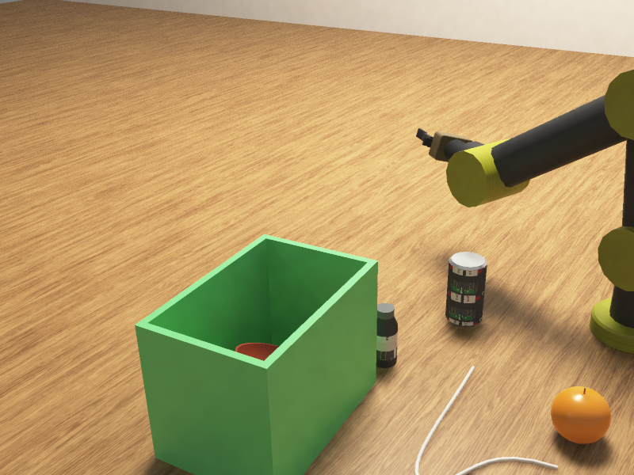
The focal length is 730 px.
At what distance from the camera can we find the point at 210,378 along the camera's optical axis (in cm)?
89.4

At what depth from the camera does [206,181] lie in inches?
77.82

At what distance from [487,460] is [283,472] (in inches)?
11.19

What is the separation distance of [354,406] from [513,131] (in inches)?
57.47

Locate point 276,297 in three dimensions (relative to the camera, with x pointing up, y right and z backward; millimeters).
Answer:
(-97, -66, -1186)

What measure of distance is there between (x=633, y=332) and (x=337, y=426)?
53.6 centimetres

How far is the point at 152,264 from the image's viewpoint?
154.7cm

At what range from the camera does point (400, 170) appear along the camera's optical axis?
202.2 cm

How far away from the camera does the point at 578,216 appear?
172.3 centimetres

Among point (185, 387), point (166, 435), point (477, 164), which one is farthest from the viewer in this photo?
point (477, 164)

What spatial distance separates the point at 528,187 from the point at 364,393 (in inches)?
38.28

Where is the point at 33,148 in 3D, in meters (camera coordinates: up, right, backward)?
(0.277, -0.880, -2.263)

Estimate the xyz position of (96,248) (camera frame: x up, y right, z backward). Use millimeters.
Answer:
(-26, -491, -1620)

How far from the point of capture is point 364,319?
1.068 m

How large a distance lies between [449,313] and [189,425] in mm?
550

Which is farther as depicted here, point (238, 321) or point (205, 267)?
point (205, 267)

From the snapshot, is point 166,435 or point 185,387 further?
point 166,435

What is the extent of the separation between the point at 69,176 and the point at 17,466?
1.163m

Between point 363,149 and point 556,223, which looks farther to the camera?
point 363,149

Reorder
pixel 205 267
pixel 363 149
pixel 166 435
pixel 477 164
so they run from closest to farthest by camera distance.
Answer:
1. pixel 166 435
2. pixel 477 164
3. pixel 205 267
4. pixel 363 149

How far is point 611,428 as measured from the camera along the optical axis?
1.057 meters

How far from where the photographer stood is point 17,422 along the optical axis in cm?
109.7

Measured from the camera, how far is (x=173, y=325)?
3.212 ft
